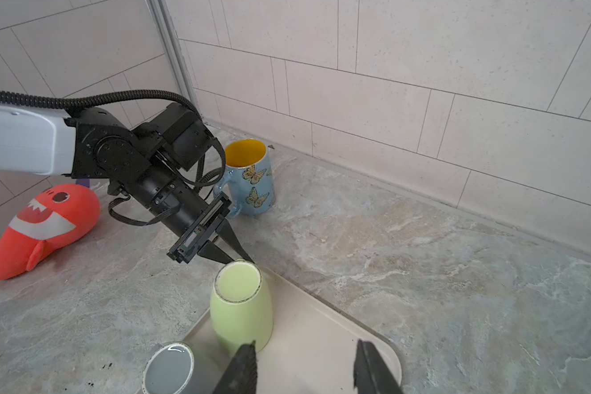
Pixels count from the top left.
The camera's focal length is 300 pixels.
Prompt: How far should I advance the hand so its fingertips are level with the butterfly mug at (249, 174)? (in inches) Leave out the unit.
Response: 16.5

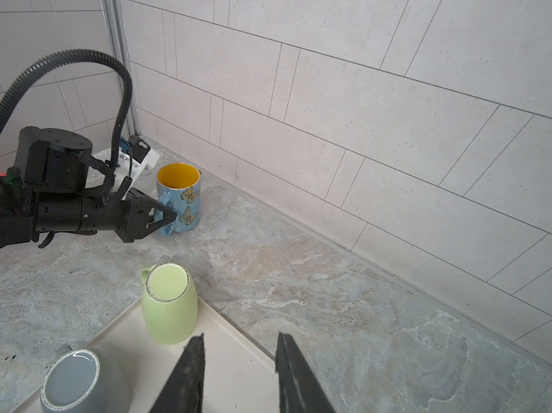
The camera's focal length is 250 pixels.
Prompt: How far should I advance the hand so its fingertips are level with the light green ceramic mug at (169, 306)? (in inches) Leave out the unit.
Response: 6.9

